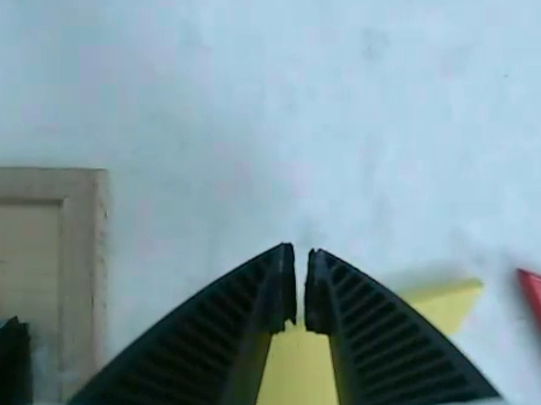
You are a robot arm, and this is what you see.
Estimate how far from the lens the surface at [235, 395] is. Reply in plain English. Depth: 9.6 centimetres.
Check whether the distance from the camera to the surface at [434, 108] is below 10 centimetres. True or false? false
Which sits closer to the camera, the surface at [130, 345] or the surface at [76, 60], in this frame? Reply in plain English. The surface at [130, 345] is closer to the camera.
